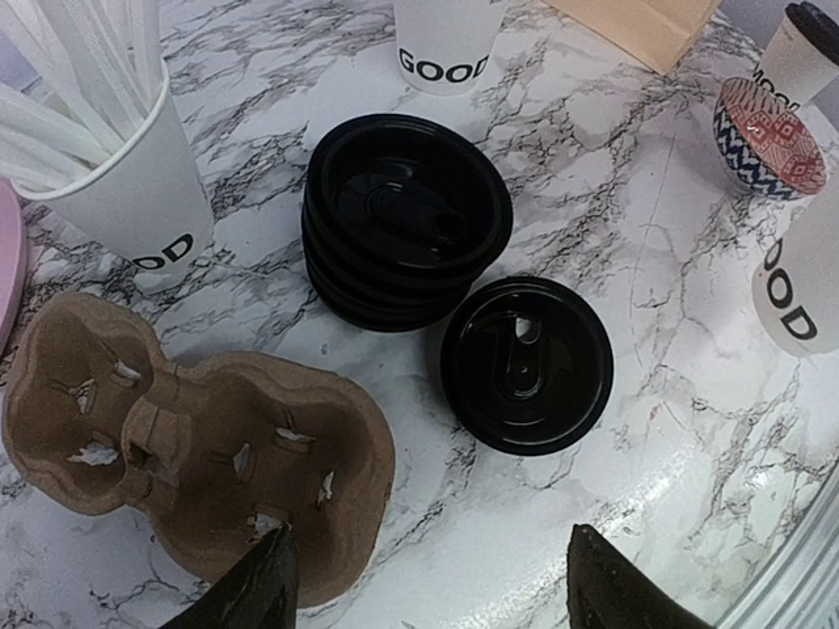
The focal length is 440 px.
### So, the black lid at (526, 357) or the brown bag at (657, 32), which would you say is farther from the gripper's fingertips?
brown bag

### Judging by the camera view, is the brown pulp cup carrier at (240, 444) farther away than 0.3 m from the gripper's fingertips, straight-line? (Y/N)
N

